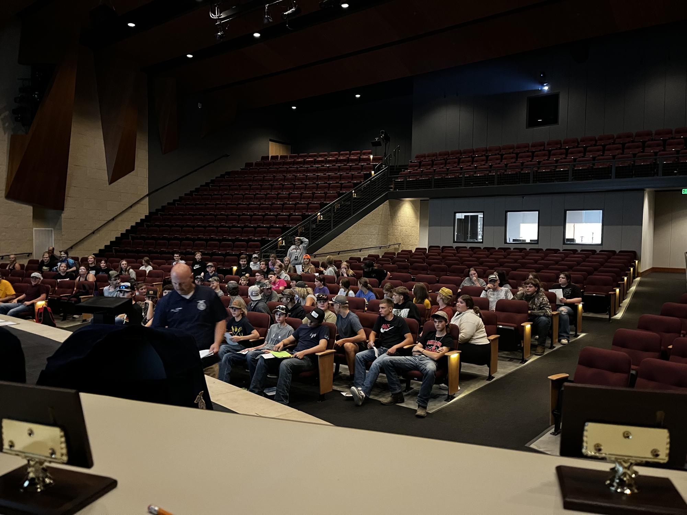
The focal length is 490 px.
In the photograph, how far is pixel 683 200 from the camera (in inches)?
642

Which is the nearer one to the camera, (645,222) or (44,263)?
(44,263)

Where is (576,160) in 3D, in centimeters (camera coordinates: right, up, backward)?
(715, 299, -1491)

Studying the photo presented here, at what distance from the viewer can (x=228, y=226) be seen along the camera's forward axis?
15.9 meters

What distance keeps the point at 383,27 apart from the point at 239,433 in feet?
49.3

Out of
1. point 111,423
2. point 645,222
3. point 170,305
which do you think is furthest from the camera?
point 645,222

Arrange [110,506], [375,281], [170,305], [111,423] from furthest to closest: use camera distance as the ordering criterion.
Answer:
1. [375,281]
2. [170,305]
3. [111,423]
4. [110,506]

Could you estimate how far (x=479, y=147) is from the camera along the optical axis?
19.6 metres

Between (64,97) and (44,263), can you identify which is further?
(64,97)

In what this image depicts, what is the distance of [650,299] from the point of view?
10.7 meters

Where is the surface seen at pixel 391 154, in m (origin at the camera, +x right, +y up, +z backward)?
(1.83, 3.94, -18.53)

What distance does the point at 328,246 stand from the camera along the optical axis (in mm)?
15055

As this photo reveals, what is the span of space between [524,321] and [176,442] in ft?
20.3

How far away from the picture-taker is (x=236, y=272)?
39.6ft

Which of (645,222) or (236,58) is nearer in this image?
(645,222)

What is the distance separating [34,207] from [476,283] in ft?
45.2

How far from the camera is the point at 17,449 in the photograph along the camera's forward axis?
3.83ft

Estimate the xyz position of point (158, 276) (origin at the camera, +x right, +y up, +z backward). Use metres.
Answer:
(-4.30, -0.44, -11.30)

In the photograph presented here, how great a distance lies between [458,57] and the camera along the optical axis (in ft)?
53.7

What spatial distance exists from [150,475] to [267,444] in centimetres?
32

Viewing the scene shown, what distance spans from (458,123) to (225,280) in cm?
1310

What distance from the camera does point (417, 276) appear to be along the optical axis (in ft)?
34.4

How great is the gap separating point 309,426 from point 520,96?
19.8 meters
